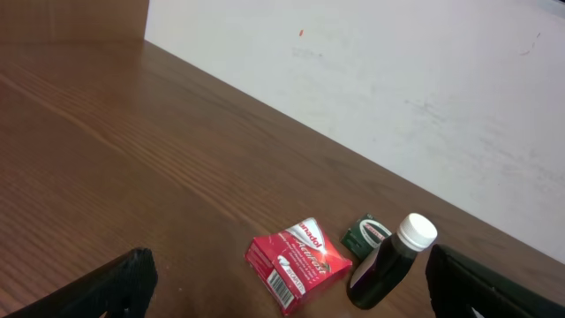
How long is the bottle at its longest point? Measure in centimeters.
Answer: Around 11.5 cm
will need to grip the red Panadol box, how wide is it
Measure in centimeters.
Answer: Around 8.2 cm
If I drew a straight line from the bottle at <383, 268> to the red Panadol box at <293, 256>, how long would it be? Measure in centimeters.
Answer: Around 8.7 cm
